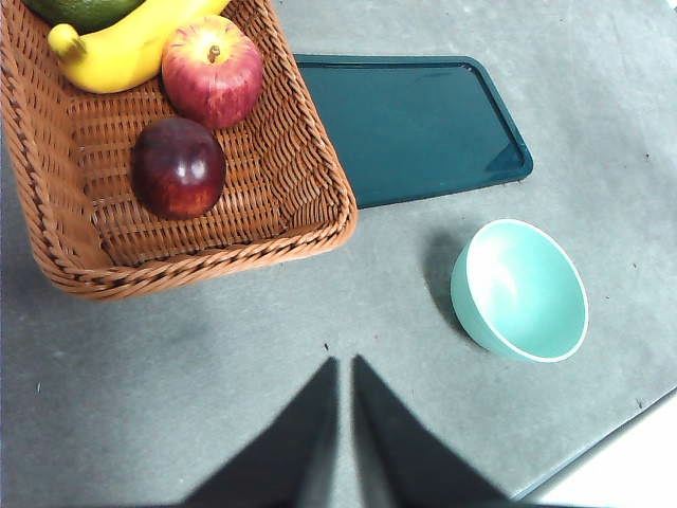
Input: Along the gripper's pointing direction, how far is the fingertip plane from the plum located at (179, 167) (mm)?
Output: 188
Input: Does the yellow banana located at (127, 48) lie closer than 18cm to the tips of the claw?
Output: no
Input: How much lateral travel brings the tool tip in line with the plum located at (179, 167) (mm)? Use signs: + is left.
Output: 103
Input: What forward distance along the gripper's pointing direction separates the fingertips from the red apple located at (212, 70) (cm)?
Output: 24.3
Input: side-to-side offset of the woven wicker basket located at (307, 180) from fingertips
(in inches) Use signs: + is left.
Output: 1.2
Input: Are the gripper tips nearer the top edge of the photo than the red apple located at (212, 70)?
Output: no
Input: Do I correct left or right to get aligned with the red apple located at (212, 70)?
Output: left
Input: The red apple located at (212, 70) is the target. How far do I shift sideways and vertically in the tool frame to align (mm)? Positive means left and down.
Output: [92, -74]
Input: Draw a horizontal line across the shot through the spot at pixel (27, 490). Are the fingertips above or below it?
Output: above
